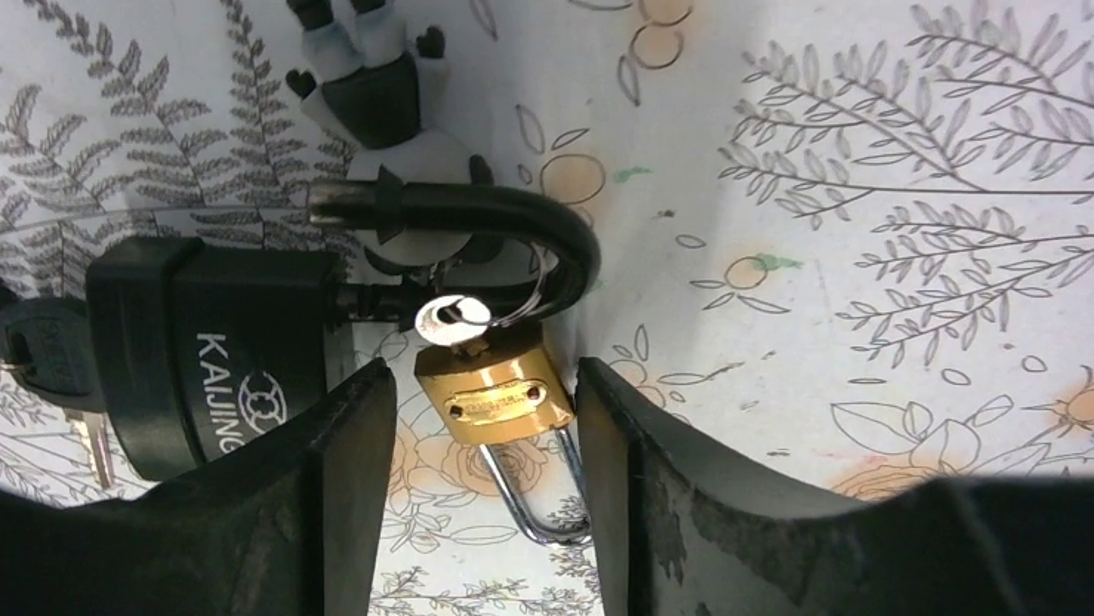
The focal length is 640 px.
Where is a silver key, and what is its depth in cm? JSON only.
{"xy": [455, 317], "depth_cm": 13.2}
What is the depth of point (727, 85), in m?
0.117
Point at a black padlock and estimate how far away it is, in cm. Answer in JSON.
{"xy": [210, 369], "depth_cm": 13.1}
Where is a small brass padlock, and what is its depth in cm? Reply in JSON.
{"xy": [495, 388], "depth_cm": 14.1}
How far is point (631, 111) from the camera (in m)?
0.121
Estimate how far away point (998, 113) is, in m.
0.115
